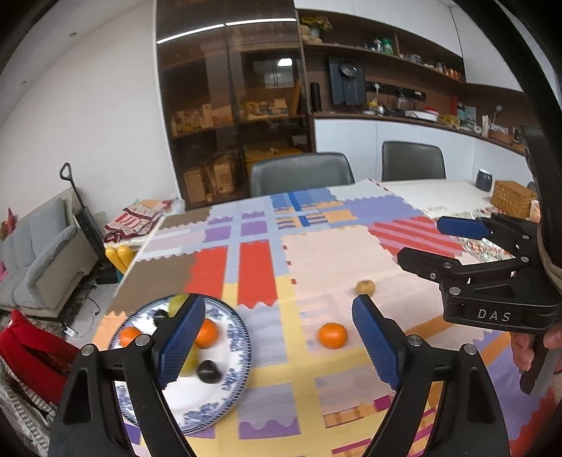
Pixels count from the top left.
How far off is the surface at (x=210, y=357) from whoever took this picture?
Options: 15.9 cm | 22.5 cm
22.5 cm
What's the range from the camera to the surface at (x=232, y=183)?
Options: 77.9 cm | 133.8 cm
133.8 cm
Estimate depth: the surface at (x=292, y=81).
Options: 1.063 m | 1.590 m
1.063 m
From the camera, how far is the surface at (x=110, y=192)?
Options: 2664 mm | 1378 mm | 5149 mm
1378 mm
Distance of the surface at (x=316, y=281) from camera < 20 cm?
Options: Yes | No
No
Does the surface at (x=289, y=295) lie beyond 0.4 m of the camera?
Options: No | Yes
No
